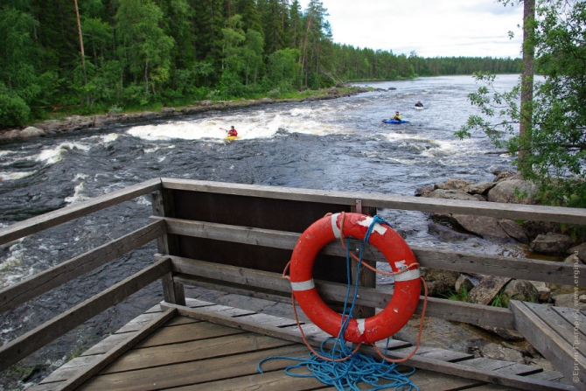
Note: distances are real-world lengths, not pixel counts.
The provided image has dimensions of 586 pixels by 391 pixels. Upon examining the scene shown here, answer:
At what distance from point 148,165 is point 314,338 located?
44.2 feet

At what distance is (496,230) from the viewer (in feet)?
26.3

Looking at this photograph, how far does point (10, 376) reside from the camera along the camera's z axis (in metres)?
4.48

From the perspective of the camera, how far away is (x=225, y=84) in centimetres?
4522

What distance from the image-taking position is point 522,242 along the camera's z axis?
7734mm

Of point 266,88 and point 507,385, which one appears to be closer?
point 507,385

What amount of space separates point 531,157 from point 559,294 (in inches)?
99.9

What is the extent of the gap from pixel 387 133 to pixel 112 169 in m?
13.0

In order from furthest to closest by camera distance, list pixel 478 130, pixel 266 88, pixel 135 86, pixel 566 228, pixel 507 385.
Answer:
pixel 266 88
pixel 135 86
pixel 478 130
pixel 566 228
pixel 507 385

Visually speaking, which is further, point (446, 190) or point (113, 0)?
point (113, 0)

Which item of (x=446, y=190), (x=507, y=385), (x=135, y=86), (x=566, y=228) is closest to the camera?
(x=507, y=385)

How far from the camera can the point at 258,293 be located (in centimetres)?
277

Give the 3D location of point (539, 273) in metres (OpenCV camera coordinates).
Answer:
(1.22, 0.38, 2.11)

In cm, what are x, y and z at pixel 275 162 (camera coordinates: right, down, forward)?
(-65, -120, 1545)

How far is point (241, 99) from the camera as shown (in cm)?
4234

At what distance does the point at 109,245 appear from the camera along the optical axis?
100 inches

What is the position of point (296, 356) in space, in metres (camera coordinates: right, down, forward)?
(0.02, 0.94, 2.50)

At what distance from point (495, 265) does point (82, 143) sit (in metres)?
19.4

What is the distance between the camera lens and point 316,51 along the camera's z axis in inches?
2554

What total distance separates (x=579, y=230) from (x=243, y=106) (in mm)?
33687

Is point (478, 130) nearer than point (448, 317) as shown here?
No

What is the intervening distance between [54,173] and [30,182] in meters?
0.93

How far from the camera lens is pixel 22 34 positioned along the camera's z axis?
26.5m
